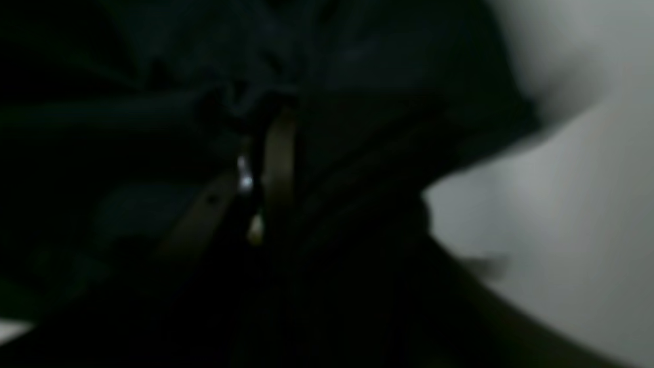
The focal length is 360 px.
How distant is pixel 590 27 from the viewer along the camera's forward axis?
0.20m

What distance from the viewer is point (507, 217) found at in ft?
0.71

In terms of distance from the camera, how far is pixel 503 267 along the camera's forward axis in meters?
0.23

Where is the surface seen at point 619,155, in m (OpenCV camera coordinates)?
(0.171, -0.017, 0.225)

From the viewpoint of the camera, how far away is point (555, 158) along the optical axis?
215 millimetres

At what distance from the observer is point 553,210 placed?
22.4 cm

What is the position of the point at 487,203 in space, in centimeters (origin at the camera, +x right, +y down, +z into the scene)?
(9.0, 1.0, 21.2)

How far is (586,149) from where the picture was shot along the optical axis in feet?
0.72

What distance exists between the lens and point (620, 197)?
0.23m

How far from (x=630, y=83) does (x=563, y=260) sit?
109 millimetres

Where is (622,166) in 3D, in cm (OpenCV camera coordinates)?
(17.5, -1.1, 22.7)

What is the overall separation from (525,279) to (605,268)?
5.5 centimetres

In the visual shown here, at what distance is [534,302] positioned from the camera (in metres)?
0.24

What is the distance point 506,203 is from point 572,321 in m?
0.10

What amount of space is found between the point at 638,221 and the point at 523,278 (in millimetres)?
82

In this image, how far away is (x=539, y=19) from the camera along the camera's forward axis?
0.625 feet

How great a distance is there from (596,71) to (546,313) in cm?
14.9

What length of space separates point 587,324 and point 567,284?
35 mm
